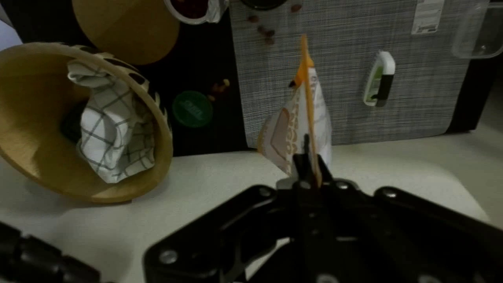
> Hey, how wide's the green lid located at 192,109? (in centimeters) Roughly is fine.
9 centimeters
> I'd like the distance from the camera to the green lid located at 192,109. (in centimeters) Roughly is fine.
62 centimeters
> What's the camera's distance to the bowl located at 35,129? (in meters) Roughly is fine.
0.54 meters
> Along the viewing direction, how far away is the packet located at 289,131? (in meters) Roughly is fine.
0.18 meters
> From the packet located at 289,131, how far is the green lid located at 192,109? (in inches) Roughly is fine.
18 inches
